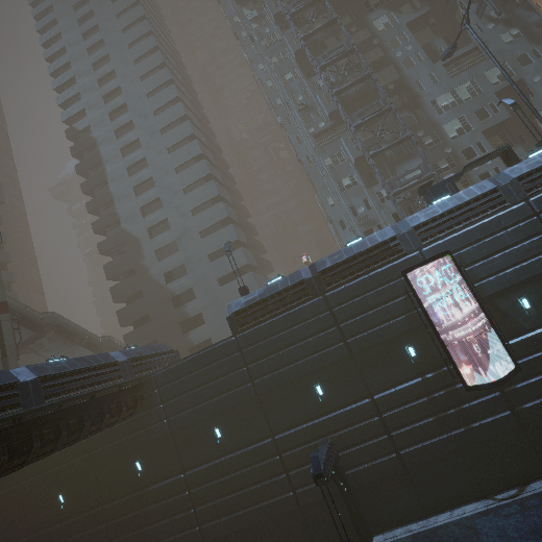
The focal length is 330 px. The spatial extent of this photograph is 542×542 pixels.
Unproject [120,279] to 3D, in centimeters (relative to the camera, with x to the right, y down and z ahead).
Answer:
(-1818, 91, 4101)

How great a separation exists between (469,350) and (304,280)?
30.9ft

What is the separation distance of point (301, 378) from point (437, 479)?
8147mm

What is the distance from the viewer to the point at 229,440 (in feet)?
66.9

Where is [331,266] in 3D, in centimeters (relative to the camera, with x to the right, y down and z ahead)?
(369, -35, 2004)

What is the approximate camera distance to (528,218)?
56.5 ft

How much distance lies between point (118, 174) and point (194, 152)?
35.3 feet

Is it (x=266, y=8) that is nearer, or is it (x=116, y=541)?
(x=116, y=541)

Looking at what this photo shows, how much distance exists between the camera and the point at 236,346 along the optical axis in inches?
815

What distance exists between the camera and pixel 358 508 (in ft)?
58.1

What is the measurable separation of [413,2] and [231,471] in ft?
154

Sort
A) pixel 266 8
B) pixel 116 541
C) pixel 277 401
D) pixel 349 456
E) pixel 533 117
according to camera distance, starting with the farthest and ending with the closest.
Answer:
pixel 266 8 → pixel 533 117 → pixel 116 541 → pixel 277 401 → pixel 349 456

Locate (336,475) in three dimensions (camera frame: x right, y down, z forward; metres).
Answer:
(3.25, 10.06, 17.24)

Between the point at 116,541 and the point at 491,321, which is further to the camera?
the point at 116,541

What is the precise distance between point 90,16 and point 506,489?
69.5m

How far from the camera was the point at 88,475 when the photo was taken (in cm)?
2269

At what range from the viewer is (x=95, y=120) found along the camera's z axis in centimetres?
4445

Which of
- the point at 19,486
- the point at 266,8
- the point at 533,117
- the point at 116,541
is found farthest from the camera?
the point at 266,8

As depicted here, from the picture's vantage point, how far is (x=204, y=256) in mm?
37742

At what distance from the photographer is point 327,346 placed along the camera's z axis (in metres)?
19.2

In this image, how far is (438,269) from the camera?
59.1 ft

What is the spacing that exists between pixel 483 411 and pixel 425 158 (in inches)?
858

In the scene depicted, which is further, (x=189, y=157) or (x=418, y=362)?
(x=189, y=157)
